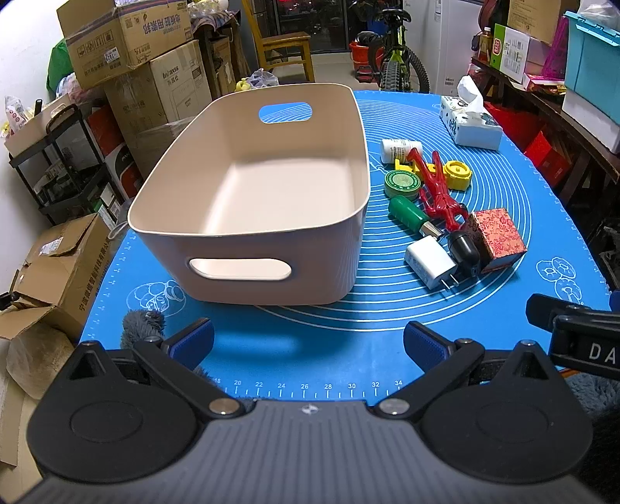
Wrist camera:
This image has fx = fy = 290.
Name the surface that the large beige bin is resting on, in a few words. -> a blue mat
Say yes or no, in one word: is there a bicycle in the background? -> Yes
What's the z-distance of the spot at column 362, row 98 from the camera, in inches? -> ~24.2 in.
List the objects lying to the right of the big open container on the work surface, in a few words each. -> tissue box, white roll, yellow object, round green tin, red tool, green-handled object, white plug adapter, black object, red patterned box
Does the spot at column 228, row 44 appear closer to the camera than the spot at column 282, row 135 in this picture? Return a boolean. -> False
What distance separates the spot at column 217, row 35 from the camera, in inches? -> ~49.0 in.
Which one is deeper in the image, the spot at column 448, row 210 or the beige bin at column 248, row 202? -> The beige bin at column 248, row 202.
